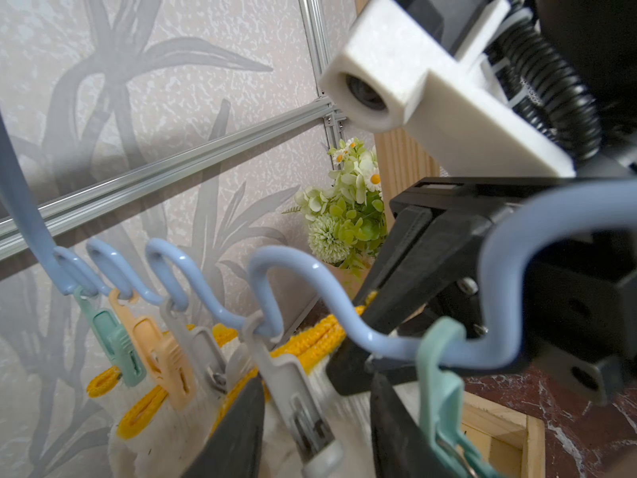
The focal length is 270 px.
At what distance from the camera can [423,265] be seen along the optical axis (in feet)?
0.331

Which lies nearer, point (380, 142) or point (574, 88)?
point (574, 88)

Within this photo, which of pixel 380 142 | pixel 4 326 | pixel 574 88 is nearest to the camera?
pixel 574 88

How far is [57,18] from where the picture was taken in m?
0.289

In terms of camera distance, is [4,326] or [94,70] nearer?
[4,326]

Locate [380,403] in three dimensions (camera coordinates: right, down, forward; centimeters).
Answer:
(1.8, 4.5, 7.9)

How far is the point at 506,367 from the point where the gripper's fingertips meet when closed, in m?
0.078

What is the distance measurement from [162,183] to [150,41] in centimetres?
18.3

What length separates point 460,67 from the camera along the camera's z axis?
0.082m

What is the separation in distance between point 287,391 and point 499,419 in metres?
0.369

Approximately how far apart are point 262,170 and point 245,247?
0.489 ft

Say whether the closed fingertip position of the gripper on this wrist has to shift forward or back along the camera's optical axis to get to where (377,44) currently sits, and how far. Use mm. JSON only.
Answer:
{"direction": "back", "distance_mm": 17}

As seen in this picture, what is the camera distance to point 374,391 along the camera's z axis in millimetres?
86

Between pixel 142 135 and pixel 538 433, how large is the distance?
0.596 metres

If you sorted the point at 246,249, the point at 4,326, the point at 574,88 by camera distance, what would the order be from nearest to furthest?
the point at 574,88
the point at 4,326
the point at 246,249

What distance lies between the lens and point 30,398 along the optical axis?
297 mm

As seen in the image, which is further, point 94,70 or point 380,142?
point 94,70

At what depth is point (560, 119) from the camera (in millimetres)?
89

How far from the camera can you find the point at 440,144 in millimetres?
114

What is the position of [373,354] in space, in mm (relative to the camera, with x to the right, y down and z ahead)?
(23, 44, 110)

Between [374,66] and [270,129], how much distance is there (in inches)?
18.10

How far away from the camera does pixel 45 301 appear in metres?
0.301

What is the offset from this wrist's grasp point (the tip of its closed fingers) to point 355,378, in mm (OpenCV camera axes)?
(15, 3, 13)

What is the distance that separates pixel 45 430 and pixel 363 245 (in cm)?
43.2

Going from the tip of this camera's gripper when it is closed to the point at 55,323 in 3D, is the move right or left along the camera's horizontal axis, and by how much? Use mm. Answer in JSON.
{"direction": "left", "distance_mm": 305}

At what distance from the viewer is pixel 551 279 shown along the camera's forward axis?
9.2 cm

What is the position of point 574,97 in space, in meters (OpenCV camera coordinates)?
(0.081, -0.042, 0.085)
